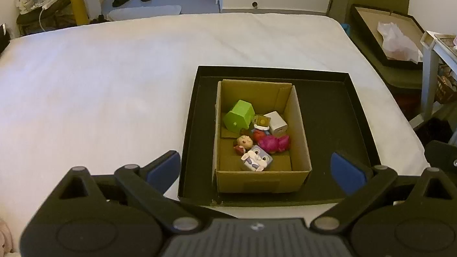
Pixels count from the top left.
To shove the shallow black tray at column 337, row 112 toward the middle of the image, which side of it do you press on, right or left? Right.
If the camera were level and pointing due north, would the shallow black tray at column 337, row 112 be toward the east or west? East.
If the camera pans steadily, which direction, left or right, keeps the open pizza box at column 373, row 21 in view the longest? Right.
